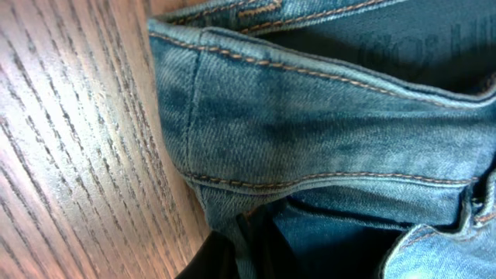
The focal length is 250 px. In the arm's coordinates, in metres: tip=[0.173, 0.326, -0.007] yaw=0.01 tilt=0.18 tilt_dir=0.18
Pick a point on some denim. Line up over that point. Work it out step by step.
Denim: at (343, 140)
Where the gripper would land: (244, 220)
Offset right in the image ≈ 0.035 m
Offset up in the image ≈ 0.033 m
Image right, in the arm's axes = (cos(yaw), sin(yaw)) = (cos(0.01), sin(0.01)) = (1.000, 0.010)
Image up, in the arm's axes = (-sin(yaw), cos(yaw)) = (-0.010, 1.000)
Move = offset right × image right + offset up × image up = 0.035 × (1.000, 0.010) + 0.033 × (-0.010, 1.000) = (0.035, 0.033) m
New position = tip + move = (0.173, 0.326) + (0.035, 0.033) = (0.208, 0.359) m
Distance to move = √(0.035² + 0.033²) = 0.048 m
Lined up already (within 0.02 m)? 0.048 ≥ 0.02, so no
